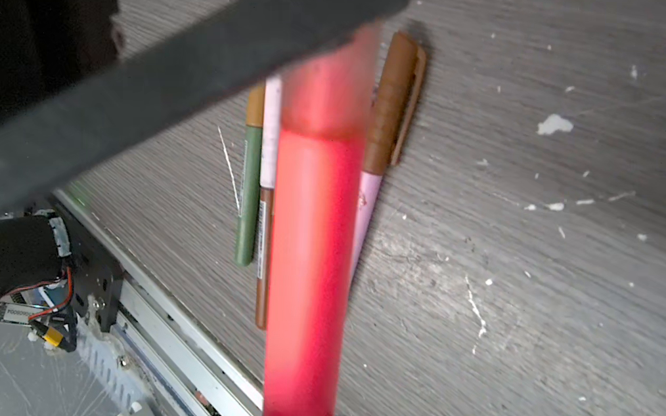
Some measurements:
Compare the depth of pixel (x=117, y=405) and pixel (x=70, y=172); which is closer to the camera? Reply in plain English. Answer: The nearer one is pixel (x=70, y=172).
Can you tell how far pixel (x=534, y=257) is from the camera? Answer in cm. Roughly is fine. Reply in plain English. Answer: It's 18 cm away.
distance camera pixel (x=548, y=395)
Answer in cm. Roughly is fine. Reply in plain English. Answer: Roughly 18 cm.
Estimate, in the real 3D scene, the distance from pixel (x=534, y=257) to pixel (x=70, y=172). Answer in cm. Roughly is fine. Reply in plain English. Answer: About 17 cm, straight-line.
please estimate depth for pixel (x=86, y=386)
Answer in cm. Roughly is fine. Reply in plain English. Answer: About 40 cm.
